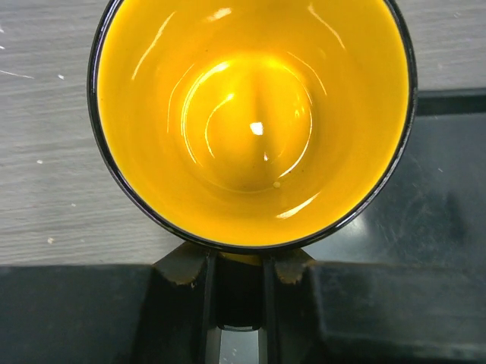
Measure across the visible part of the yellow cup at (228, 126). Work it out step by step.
Real span ≈ 9.2 cm
Opposite edges: (93, 126), (410, 126)
Span in the image = 410 - 93 = 317 px
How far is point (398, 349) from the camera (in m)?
0.029
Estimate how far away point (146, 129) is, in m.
0.108
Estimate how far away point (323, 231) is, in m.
0.087
